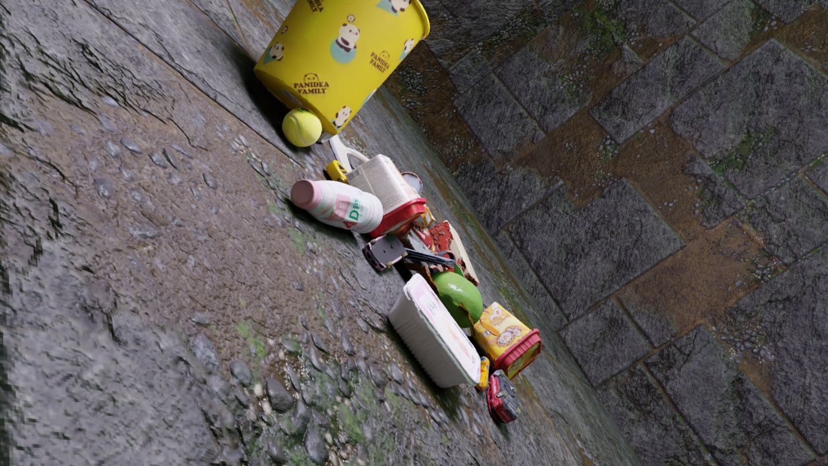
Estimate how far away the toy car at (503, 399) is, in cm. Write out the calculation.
Endpoints: (495, 370), (508, 422)
Actual size ~ 9.5 cm
Apparent size = sqrt((508 - 495)**2 + (422 - 370)**2) = 54 px
Focal length ~ 590 px
Depth = focal length * actual size / apparent size = 590 * 9.5 / 54 = 103.8 cm
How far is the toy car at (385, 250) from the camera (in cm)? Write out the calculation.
Endpoints: (368, 262), (400, 240)
Actual size ~ 6.6 cm
Apparent size = sqrt((400 - 368)**2 + (262 - 240)**2) = 39 px
Depth = focal length * actual size / apparent size = 590 * 6.6 / 39 = 99.8 cm
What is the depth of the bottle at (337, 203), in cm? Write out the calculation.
Endpoints: (290, 193), (383, 216)
Actual size ~ 14.4 cm
Apparent size = sqrt((383 - 290)**2 + (216 - 193)**2) = 96 px
Depth = focal length * actual size / apparent size = 590 * 14.4 / 96 = 88.5 cm
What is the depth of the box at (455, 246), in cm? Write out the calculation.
Endpoints: (444, 219), (477, 286)
Actual size ~ 17.7 cm
Apparent size = sqrt((477 - 444)**2 + (286 - 219)**2) = 75 px
Depth = focal length * actual size / apparent size = 590 * 17.7 / 75 = 139.2 cm
